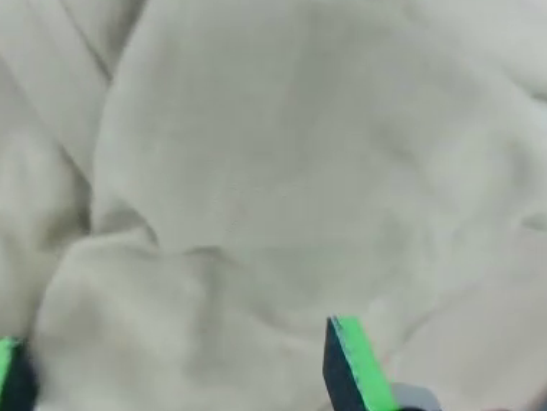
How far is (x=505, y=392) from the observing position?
0.807ft

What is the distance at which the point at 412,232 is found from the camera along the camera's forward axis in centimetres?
14.4

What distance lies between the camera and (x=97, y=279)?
131 millimetres

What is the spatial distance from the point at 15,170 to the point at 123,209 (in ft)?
0.204

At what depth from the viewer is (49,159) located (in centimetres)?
15.7

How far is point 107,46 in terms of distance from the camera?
0.113 metres

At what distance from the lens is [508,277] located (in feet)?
0.692

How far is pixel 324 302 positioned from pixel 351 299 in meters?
0.010

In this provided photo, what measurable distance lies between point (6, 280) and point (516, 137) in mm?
162

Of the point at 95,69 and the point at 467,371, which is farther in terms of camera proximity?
the point at 467,371

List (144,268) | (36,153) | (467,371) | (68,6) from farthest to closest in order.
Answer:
1. (467,371)
2. (36,153)
3. (144,268)
4. (68,6)

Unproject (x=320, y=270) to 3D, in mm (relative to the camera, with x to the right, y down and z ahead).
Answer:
(14, 19, 152)

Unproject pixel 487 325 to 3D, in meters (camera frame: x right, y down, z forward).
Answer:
(0.097, 0.054, 0.221)

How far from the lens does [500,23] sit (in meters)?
0.164

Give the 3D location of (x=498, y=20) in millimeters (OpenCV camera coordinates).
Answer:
(78, -64, 163)

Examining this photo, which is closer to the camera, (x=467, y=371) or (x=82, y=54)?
(x=82, y=54)

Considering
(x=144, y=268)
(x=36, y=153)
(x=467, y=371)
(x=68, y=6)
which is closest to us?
(x=68, y=6)

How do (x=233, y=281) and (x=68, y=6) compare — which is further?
(x=233, y=281)

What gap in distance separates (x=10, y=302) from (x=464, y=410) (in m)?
0.219

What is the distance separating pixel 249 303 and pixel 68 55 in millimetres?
85

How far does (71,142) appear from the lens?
0.121 meters

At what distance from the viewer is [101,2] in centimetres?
11.0

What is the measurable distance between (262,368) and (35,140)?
10.5 centimetres
